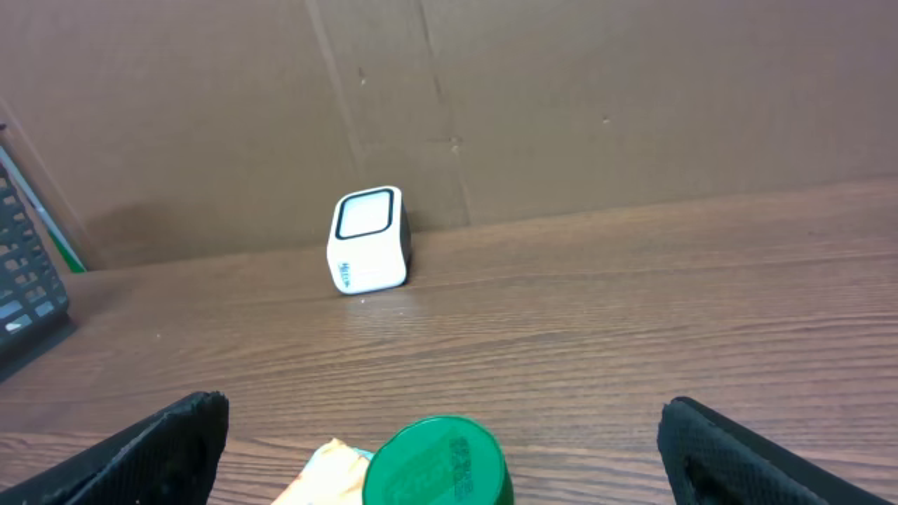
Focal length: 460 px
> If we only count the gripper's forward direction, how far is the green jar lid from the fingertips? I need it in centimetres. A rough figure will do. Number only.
7
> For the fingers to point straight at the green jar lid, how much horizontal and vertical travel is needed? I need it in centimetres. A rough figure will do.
0 left and 10 down
